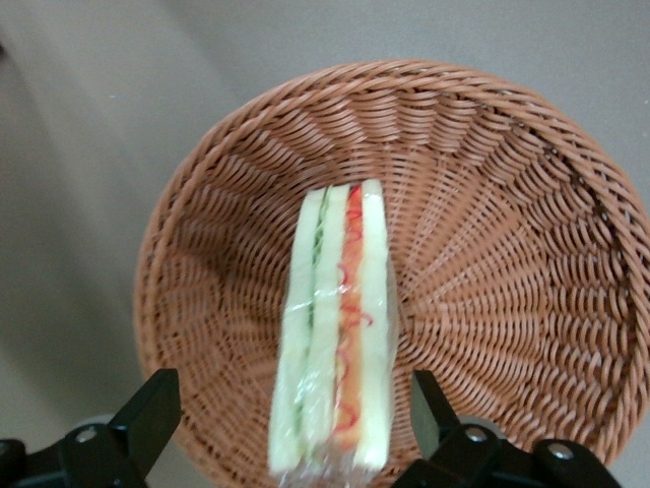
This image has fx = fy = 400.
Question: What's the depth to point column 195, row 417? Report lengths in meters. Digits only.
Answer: 0.251

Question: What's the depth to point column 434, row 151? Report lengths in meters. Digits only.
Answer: 0.240

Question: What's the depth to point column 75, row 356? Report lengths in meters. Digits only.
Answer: 0.306

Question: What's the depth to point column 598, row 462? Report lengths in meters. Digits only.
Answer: 0.093

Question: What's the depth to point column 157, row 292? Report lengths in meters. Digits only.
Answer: 0.236

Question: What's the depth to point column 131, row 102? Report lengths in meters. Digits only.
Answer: 0.265

